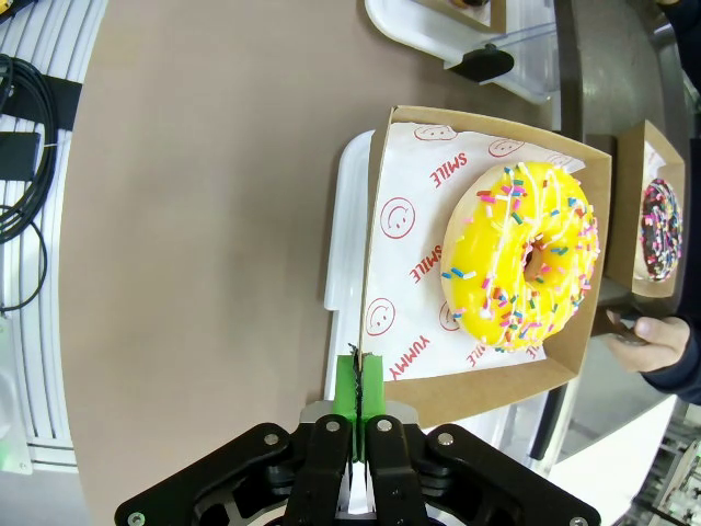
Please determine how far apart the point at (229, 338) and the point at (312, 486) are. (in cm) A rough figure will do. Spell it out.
Thirty centimetres.

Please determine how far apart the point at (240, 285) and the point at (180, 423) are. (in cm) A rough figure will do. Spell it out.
Sixteen centimetres.

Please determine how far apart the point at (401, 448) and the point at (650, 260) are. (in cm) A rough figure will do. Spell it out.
Thirty-one centimetres.

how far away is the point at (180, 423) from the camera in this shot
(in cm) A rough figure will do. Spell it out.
Thirty-five centimetres.

